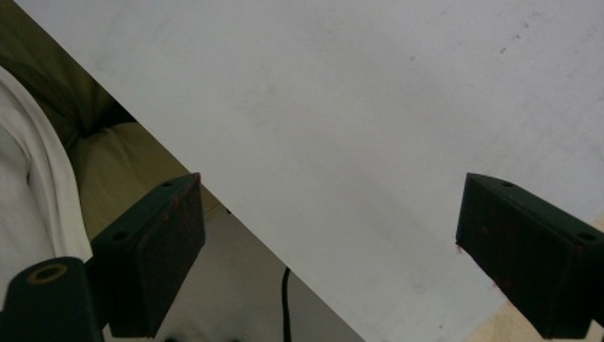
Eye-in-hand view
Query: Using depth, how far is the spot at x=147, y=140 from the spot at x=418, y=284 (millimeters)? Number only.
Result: 347
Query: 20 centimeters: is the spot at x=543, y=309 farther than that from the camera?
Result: No.
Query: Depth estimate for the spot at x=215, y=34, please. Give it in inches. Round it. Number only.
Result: 9
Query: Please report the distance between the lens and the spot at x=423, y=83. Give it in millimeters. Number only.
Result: 210
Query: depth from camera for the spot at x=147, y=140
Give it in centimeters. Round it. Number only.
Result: 39
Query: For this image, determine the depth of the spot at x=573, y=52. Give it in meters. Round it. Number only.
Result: 0.20
